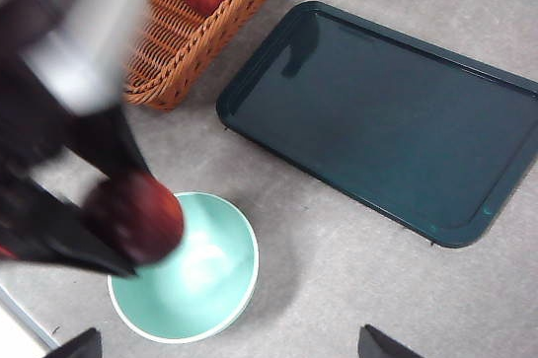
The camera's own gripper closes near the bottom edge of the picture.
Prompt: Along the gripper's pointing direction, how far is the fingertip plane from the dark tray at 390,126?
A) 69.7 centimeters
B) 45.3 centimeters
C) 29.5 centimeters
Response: C

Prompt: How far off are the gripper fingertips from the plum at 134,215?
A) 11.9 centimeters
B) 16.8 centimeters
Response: A

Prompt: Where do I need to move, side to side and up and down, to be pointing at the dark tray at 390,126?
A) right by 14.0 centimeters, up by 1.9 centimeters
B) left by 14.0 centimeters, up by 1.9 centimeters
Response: A

